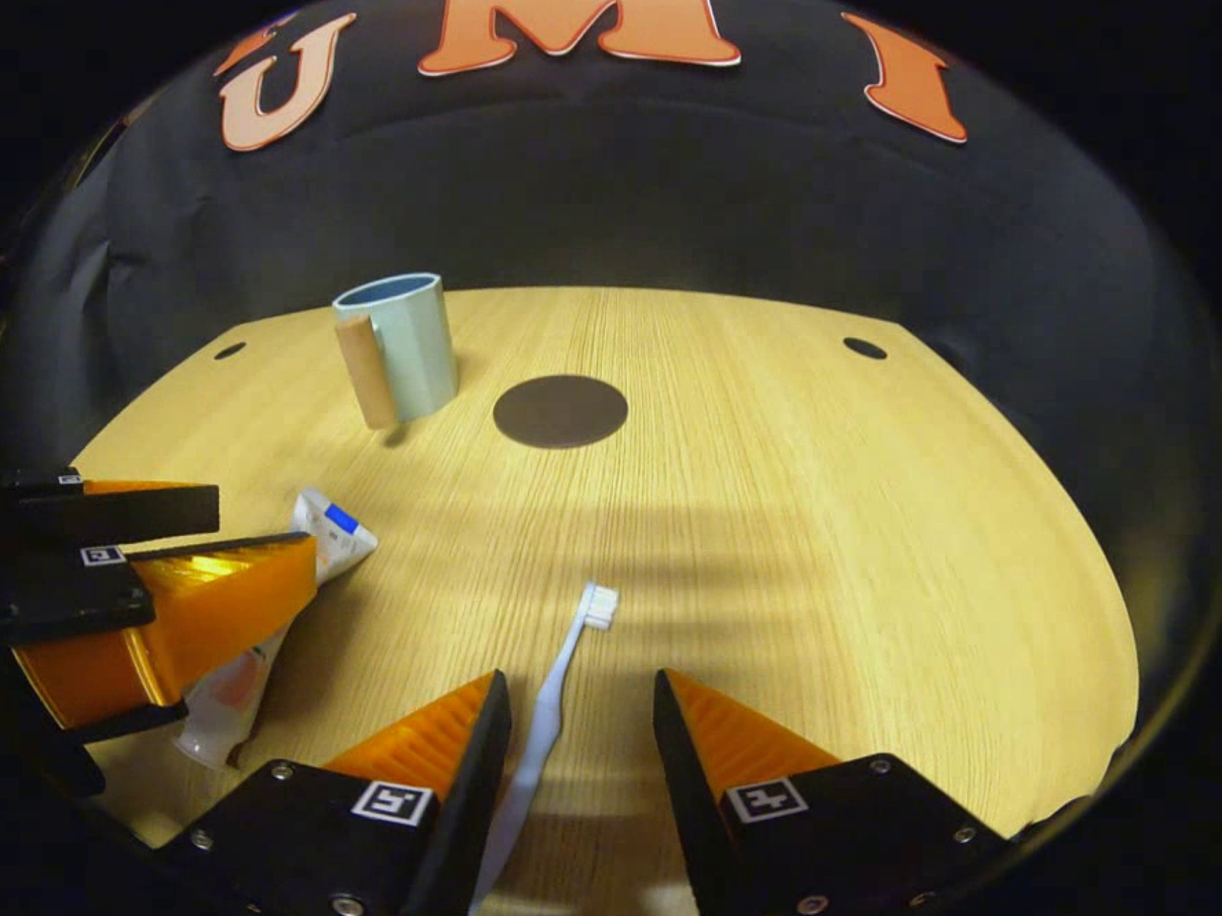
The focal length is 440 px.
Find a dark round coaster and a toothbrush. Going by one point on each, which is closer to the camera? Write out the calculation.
Dark round coaster: at (561, 412), depth ≈ 27.6 cm
Toothbrush: at (598, 605), depth ≈ 17.4 cm
Compare the depths: 17.4 < 27.6
Closer to the camera: toothbrush
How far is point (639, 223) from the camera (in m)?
0.408
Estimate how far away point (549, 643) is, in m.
0.164
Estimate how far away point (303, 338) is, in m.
0.439
